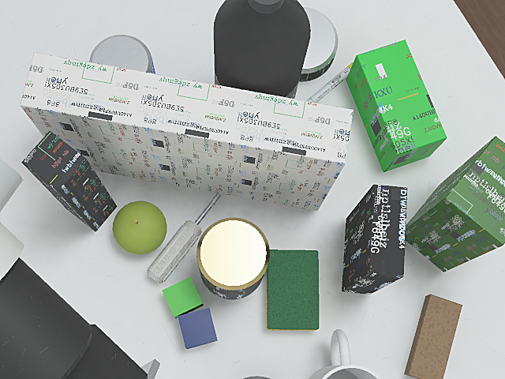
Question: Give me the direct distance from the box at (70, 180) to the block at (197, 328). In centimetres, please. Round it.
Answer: About 23 cm

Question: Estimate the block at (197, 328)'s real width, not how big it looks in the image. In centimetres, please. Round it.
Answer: About 3 cm

